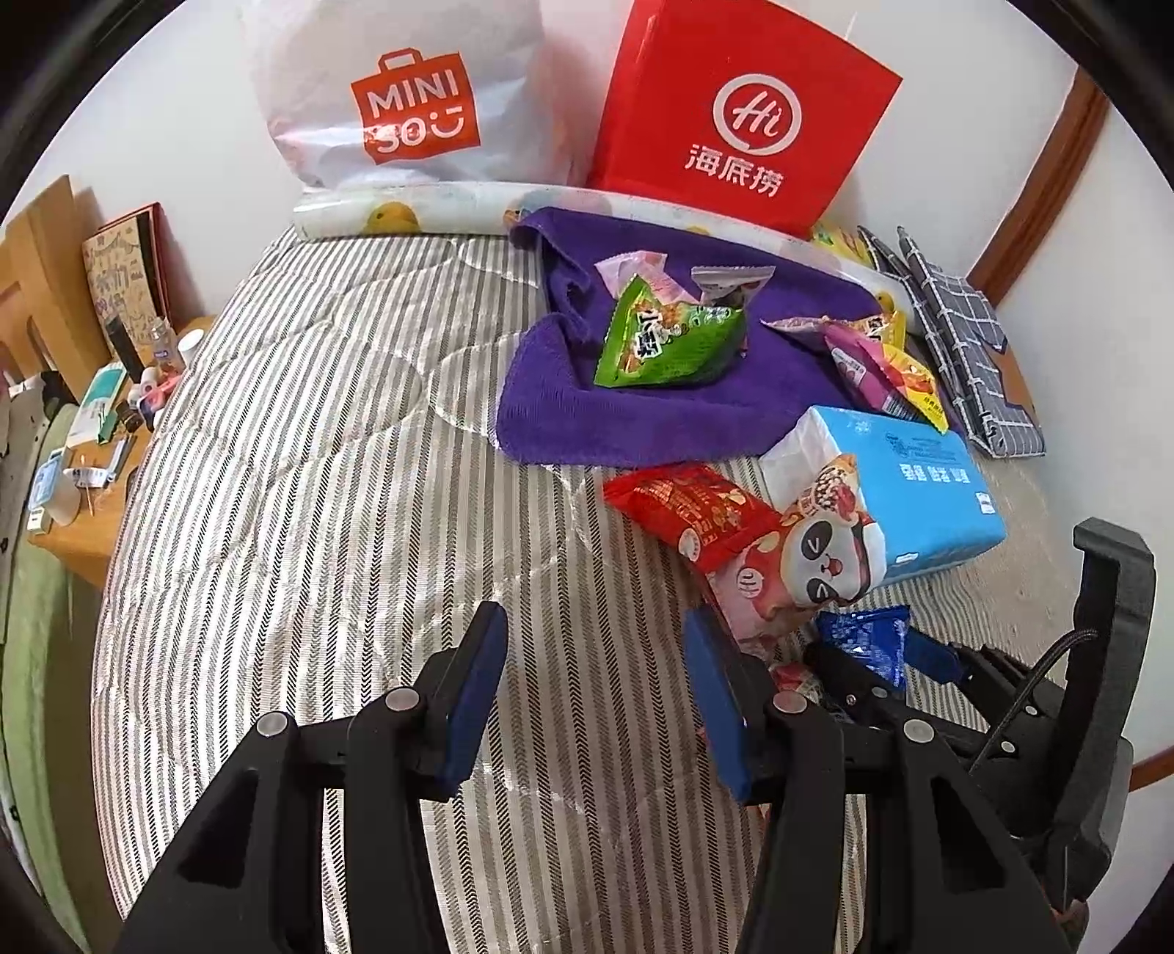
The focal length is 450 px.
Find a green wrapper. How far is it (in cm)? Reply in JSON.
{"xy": [658, 343], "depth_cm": 23.1}
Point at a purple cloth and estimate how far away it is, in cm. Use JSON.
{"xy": [556, 415], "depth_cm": 19.5}
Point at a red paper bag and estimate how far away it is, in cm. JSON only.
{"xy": [711, 140], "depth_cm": 29.7}
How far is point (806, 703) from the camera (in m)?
0.073
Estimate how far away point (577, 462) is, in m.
0.214
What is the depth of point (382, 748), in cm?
6.1
